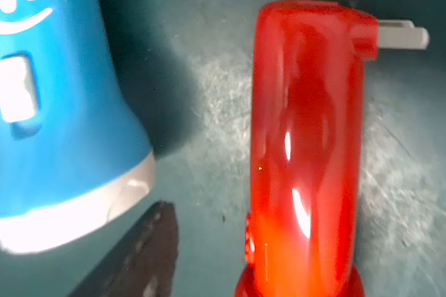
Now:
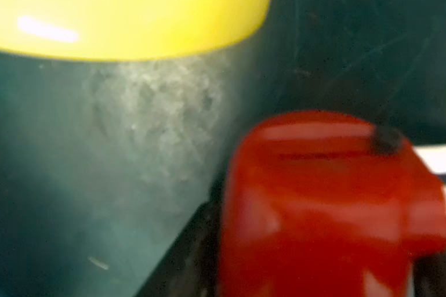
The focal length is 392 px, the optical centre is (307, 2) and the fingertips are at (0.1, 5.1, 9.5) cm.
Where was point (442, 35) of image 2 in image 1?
out of view
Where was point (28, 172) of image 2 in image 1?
[160, 46]
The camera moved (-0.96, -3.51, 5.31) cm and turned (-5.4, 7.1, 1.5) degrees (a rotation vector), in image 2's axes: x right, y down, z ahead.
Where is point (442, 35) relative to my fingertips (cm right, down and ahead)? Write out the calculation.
Same point in image 1: out of view, so can't triangulate
Depth ≈ 8.7 cm
Right of the camera = (x − centre x) × depth / focal length = (442 − 307) × 8.7 / 392 = 3.0 cm
Down from the camera = (y − centre y) × depth / focal length = (35 − 2) × 8.7 / 392 = 0.7 cm
From the fingertips = (right, down, depth) − fingertips = (3.0, 0.7, 8.7) − (0.1, 5.1, 9.5) = (2.9, -4.4, -0.8) cm
Is that point where the fingertips would close? no
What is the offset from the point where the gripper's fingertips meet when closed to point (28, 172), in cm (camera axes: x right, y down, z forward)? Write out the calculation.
Same point in image 1: (160, 46)
Lens distortion: small
Corrected for the turn = (160, 46) rotated by (5.4, -7.1, -1.5) degrees = (104, 15)
Shift in y = 15 − 172 = -157 px
Pixels from centre = 15 − 2 = 13 px
Depth = (focal length × move down − pixels from centre × move ahead) / shift = (392 × (-3.51) − 13 × 5.31) / (-157) = (-1375.92 − 69.03) / (-157) = -1444.95 / (-157) = 9.2 cm
Right of the camera ≈ -6.6 cm
Down from the camera ≈ 3.8 cm
From the fingertips = (right, down, depth) − fingertips = (-6.6, 3.8, 9.2) − (0.1, 5.1, 9.5) = (-6.7, -1.3, -0.3) cm
Is that point where the fingertips would close? no
